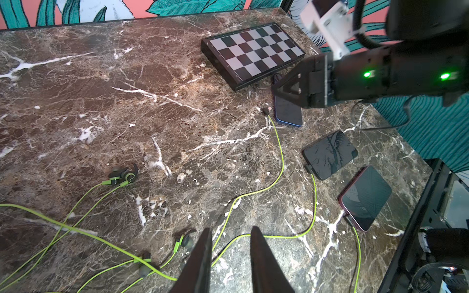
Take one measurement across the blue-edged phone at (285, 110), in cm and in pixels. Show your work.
Physical span ≈ 7.4 cm
Edge pixels: (274, 108), (302, 115)
Span in pixels = √((302 − 274)² + (115 − 108)²) = 29 px
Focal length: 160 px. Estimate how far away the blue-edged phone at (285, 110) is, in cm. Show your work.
Distance from the camera = focal length × physical span / span in pixels = 160 × 7.4 / 29 = 40.8 cm
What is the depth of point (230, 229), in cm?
25.9
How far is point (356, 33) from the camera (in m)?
0.21
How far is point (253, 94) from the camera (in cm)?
40.0
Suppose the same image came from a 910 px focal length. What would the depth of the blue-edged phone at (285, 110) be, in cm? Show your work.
Distance from the camera = focal length × physical span / span in pixels = 910 × 7.4 / 29 = 232.2 cm
